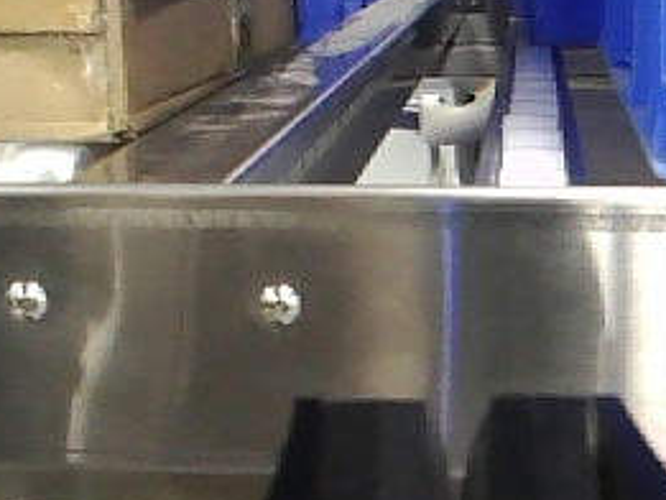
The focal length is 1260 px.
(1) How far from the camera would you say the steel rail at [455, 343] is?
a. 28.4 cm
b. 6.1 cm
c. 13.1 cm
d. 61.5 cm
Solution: a
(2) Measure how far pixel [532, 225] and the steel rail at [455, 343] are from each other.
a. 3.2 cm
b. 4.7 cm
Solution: a
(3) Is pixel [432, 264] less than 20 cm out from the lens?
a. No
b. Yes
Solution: a
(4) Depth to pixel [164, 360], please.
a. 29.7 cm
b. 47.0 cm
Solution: a
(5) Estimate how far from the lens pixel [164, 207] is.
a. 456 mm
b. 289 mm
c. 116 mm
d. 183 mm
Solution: b
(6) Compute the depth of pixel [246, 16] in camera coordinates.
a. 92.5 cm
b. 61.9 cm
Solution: b
